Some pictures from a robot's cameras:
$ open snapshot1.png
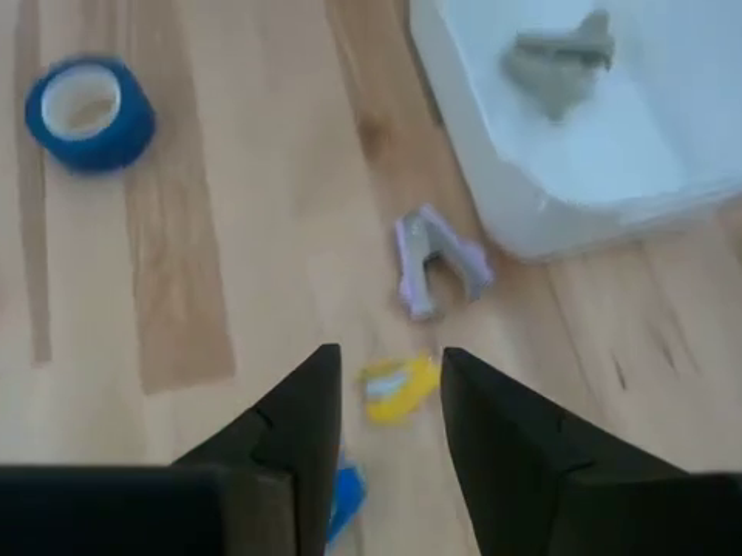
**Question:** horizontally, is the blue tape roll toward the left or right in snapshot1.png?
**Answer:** left

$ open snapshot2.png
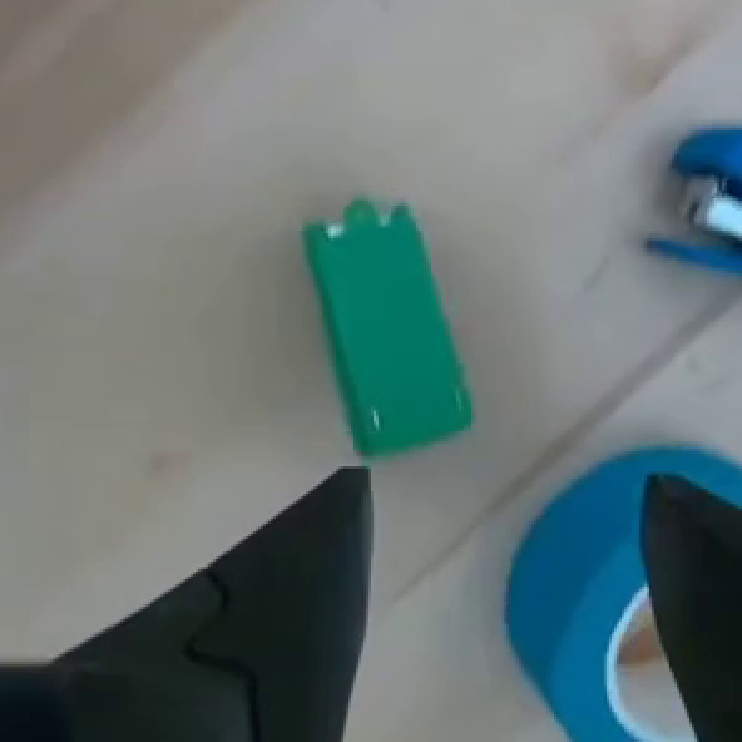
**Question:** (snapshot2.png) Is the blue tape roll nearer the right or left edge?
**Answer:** right

